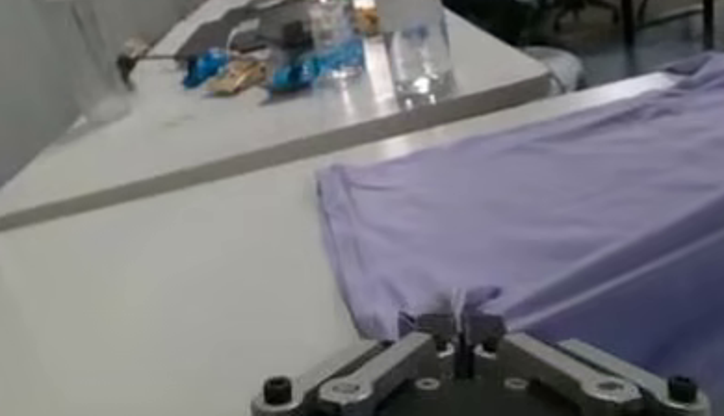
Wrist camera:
I want to know how far pixel x=12, y=372 is from the camera. Report lengths in mm. Roughly is fine. Just the number.
Answer: 367
what depth is pixel x=171, y=192 at
Report lengths in mm. Roughly is fine. Just the number.
Answer: 552
Find the distance between pixel x=41, y=88 and the camera. Report lengths in mm. Roughly is fine. Just the number.
Answer: 2338
